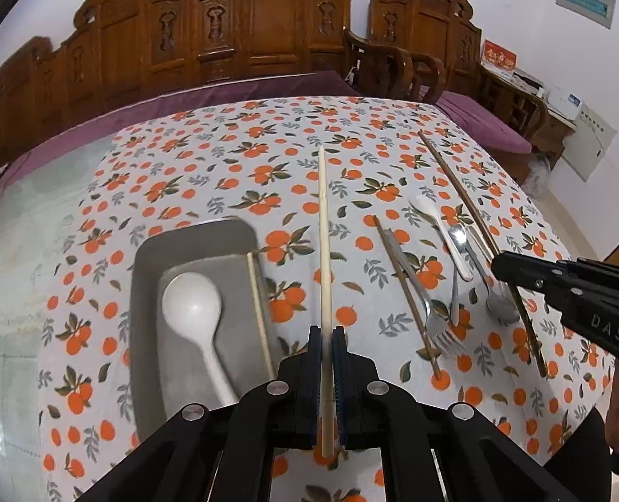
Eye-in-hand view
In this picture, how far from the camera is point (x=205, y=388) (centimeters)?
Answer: Roughly 20.5 cm.
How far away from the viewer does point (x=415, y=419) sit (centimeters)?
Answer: Roughly 6.1 cm.
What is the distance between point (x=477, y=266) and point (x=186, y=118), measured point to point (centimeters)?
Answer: Roughly 62.5 cm.
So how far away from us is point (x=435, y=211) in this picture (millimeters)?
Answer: Roughly 337 mm.
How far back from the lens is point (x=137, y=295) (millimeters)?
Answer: Roughly 208 mm.
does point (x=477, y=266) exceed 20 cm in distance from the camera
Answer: Yes.
